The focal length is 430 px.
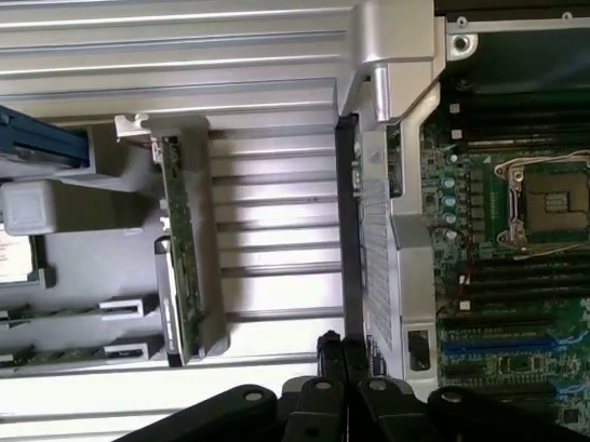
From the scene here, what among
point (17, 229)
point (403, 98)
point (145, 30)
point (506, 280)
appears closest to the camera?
point (403, 98)

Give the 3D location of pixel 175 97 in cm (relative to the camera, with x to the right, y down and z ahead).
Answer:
(-10.2, -10.6, 37.1)

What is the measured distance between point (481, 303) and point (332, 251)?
0.131 meters

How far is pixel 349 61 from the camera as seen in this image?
0.221 metres

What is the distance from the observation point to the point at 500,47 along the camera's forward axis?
221 mm

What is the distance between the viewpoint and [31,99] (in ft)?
1.238

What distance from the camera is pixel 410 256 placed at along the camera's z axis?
0.199 m

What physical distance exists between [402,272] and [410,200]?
3.9 cm

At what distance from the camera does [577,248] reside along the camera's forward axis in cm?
34.2

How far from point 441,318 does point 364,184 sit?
0.141m

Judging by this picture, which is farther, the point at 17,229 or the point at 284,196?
the point at 284,196

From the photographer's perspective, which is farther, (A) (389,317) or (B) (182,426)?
(A) (389,317)

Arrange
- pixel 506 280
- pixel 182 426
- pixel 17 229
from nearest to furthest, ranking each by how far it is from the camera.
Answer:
pixel 182 426 < pixel 17 229 < pixel 506 280

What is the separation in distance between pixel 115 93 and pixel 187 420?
1.143 feet

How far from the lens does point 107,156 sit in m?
0.345

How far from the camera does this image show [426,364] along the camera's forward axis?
0.656 ft

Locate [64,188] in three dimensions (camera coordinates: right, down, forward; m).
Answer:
(-0.128, -0.018, 0.240)

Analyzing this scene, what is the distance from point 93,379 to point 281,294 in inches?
7.20

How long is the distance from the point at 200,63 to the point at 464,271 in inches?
11.17

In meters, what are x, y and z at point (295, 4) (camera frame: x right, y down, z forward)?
(0.001, -0.183, 0.363)

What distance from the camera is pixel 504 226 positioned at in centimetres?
34.5

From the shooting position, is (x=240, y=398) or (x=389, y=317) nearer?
(x=240, y=398)

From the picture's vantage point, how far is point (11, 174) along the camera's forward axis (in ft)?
1.092
